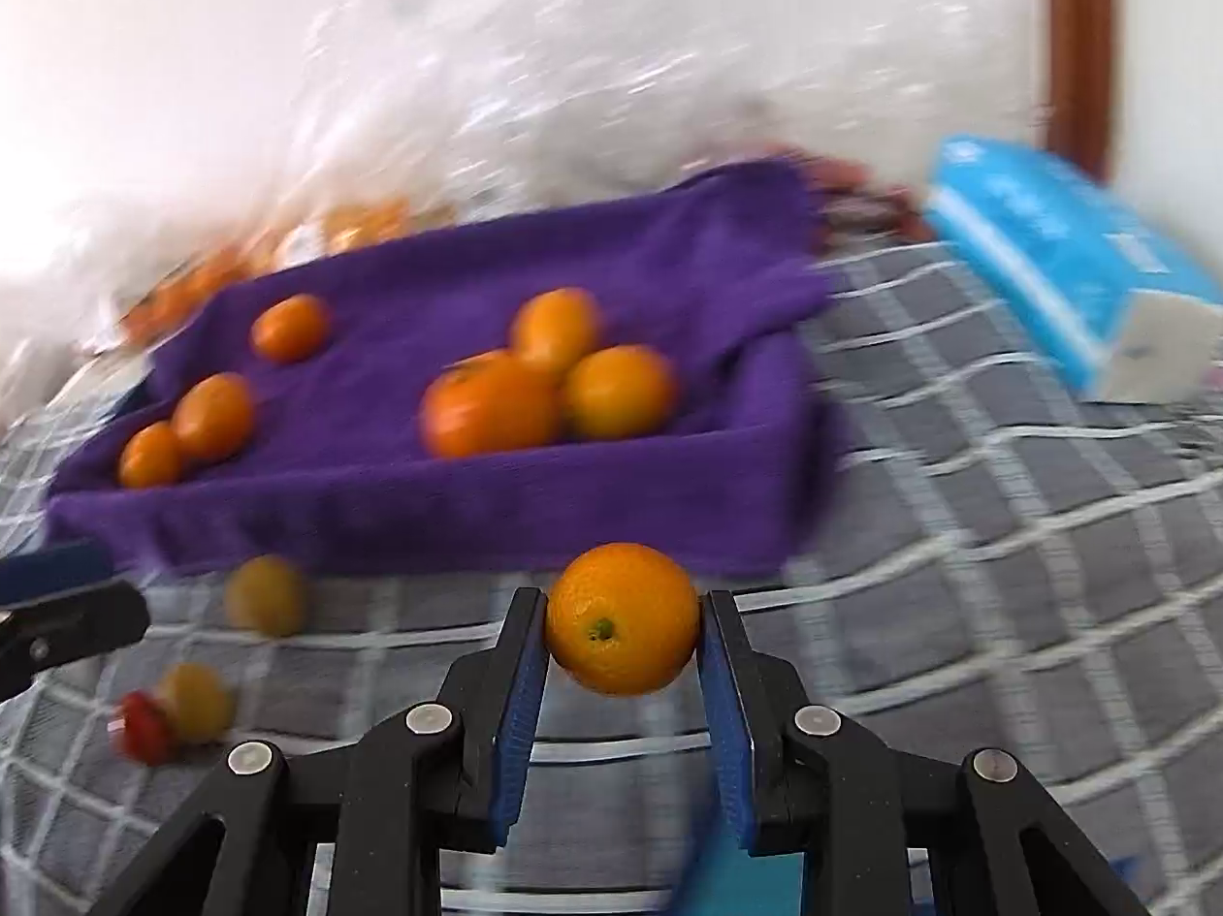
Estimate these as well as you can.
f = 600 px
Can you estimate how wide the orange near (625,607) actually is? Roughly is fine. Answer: about 0.03 m
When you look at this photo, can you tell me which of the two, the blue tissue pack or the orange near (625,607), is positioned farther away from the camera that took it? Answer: the blue tissue pack
